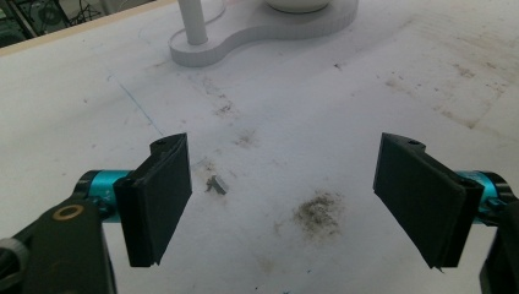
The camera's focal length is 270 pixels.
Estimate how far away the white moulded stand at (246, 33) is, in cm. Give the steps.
Real span ≈ 16.7 cm
Edges: (175, 33), (329, 33)
Span in pixels = 329 - 175 = 154 px
Distance = focal length * real span / span in pixels = 270 * 16.7 / 154 = 29.3 cm
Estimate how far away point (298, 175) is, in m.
0.18
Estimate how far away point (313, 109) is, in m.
0.22
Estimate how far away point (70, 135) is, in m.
0.20
